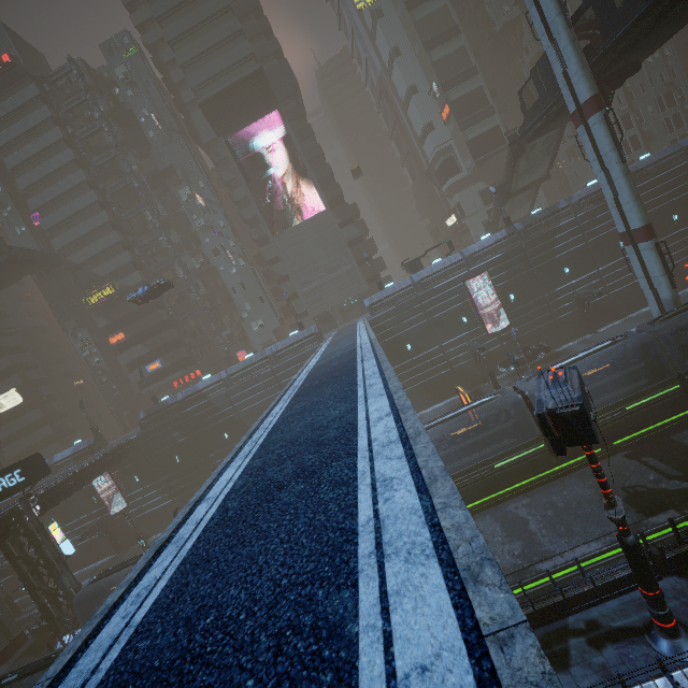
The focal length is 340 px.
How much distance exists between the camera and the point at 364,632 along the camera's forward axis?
2.47 metres

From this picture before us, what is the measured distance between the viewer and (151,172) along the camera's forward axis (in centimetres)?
4875

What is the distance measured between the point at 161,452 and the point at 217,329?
17.5 meters

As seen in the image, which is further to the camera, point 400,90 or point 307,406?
point 400,90

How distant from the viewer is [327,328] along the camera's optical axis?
164ft

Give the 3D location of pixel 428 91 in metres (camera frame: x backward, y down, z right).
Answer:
(-52.25, -38.29, 12.82)

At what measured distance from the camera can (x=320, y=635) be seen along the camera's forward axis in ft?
8.58

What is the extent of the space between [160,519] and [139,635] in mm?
46563

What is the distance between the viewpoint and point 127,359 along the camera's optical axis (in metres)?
49.1

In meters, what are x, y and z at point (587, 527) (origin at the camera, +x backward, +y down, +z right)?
(-17.38, 9.26, 12.30)

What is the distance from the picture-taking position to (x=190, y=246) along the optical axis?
4997cm

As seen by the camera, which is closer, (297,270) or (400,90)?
(297,270)

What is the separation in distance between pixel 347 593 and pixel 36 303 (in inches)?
3142

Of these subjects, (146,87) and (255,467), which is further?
(146,87)

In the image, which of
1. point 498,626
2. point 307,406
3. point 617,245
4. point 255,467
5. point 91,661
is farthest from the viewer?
point 617,245

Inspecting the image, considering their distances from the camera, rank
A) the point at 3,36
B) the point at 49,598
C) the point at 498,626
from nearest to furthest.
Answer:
the point at 498,626 < the point at 49,598 < the point at 3,36

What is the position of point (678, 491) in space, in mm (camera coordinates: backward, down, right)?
(-16844, 7238, 16396)

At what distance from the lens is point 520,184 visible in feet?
125

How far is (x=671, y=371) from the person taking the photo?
2000 centimetres

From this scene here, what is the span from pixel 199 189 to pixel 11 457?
50.9m

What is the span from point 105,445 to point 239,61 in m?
50.4

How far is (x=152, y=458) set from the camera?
133ft

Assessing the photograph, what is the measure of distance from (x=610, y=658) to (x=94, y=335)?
6207 cm
